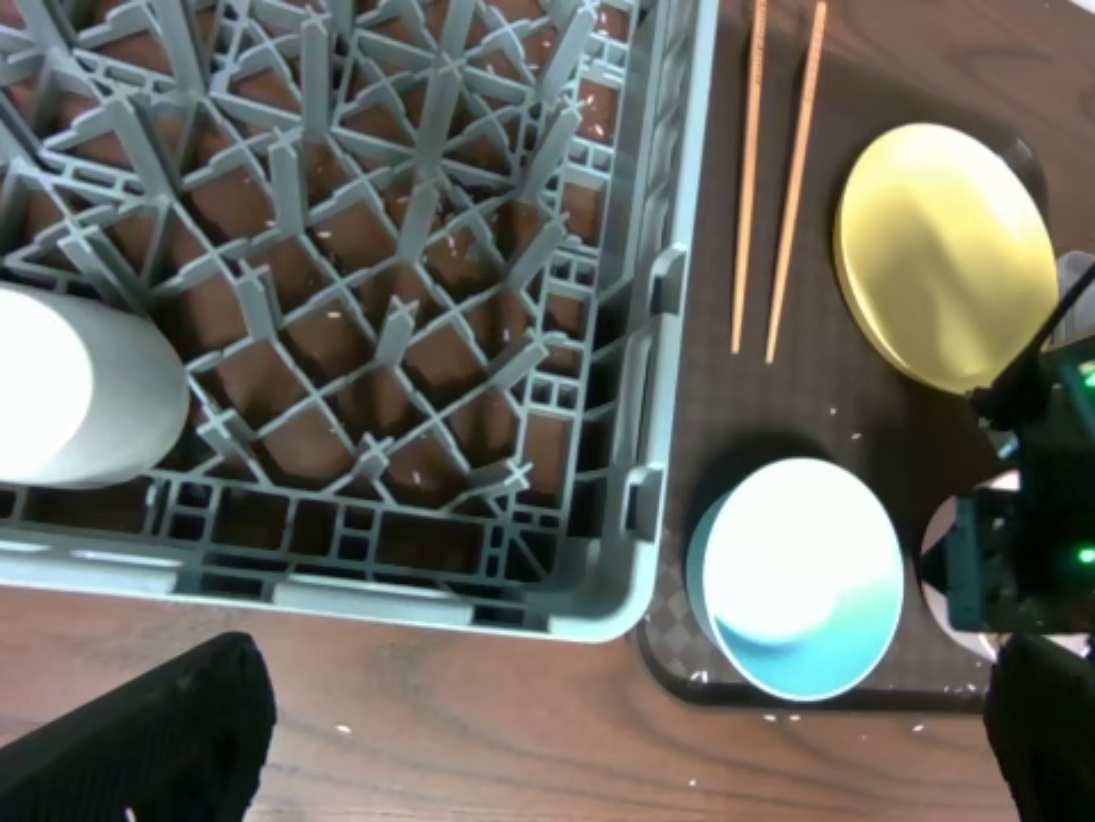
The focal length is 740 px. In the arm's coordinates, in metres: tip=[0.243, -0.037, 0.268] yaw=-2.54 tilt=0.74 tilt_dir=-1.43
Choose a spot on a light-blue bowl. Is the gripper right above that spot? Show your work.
Light-blue bowl: at (792, 562)
Going straight down, the gripper lands at: (420, 600)
Error right in the picture ~ 0.215 m
Error up in the picture ~ 0.014 m
Picture right, in the arm's axes = (cos(yaw), sin(yaw)) = (cos(-2.54), sin(-2.54)) = (-0.824, -0.566)
Picture up, in the arm's axes = (-sin(yaw), cos(yaw)) = (0.566, -0.824)
Move = error right * picture right + error up * picture up = 0.215 * (-0.824, -0.566) + 0.014 * (0.566, -0.824) = (-0.169, -0.133) m
Target = tip + move = (0.243, -0.037) + (-0.169, -0.133) = (0.074, -0.170) m
Distance to move = sqrt((-0.169)**2 + (-0.133)**2) = 0.215 m
Lined up (within 0.02 m)? 0.215 >= 0.02, so no
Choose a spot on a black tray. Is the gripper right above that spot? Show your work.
Black tray: at (763, 412)
Going straight down, the gripper lands at: (420, 600)
Error right in the picture ~ 0.202 m
Error up in the picture ~ 0.099 m
Picture right, in the arm's axes = (cos(yaw), sin(yaw)) = (cos(-2.54), sin(-2.54)) = (-0.824, -0.566)
Picture up, in the arm's axes = (-sin(yaw), cos(yaw)) = (0.566, -0.824)
Move = error right * picture right + error up * picture up = 0.202 * (-0.824, -0.566) + 0.099 * (0.566, -0.824) = (-0.110, -0.196) m
Target = tip + move = (0.243, -0.037) + (-0.110, -0.196) = (0.133, -0.233) m
Distance to move = sqrt((-0.110)**2 + (-0.196)**2) = 0.225 m
Lined up (within 0.02 m)? 0.225 >= 0.02, so no
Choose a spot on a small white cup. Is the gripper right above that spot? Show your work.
Small white cup: at (33, 377)
Going straight down, the gripper lands at: (420, 600)
Error right in the picture ~ -0.119 m
Error up in the picture ~ 0.066 m
Picture right, in the arm's axes = (cos(yaw), sin(yaw)) = (cos(-2.54), sin(-2.54)) = (-0.824, -0.566)
Picture up, in the arm's axes = (-sin(yaw), cos(yaw)) = (0.566, -0.824)
Move = error right * picture right + error up * picture up = -0.119 * (-0.824, -0.566) + 0.066 * (0.566, -0.824) = (0.135, 0.013) m
Target = tip + move = (0.243, -0.037) + (0.135, 0.013) = (0.378, -0.024) m
Distance to move = sqrt(0.135**2 + 0.013**2) = 0.136 m
Lined up (within 0.02 m)? 0.136 >= 0.02, so no
